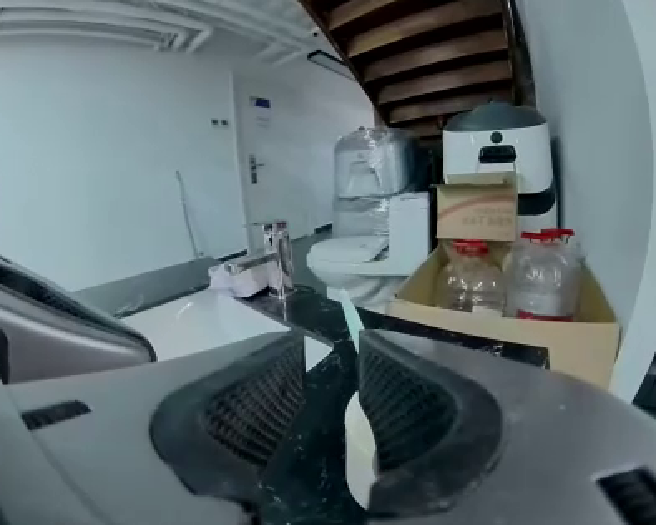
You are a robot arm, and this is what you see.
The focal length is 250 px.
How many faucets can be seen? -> One faucet
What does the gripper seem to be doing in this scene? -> It seems to be picking up or placing a slim, pale object near a sink.
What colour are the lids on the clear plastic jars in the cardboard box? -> Red
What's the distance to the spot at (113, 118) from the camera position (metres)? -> 1.54 meters.
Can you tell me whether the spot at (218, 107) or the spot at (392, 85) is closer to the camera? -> The spot at (392, 85).
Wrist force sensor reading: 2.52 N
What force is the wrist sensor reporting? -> The wrist sensor is reporting a force of 2.52 N.
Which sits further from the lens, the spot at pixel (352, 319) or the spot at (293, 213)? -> The spot at (293, 213).
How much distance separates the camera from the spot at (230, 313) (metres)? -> 0.54 meters.
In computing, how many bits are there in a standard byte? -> A standard byte has eight bits.
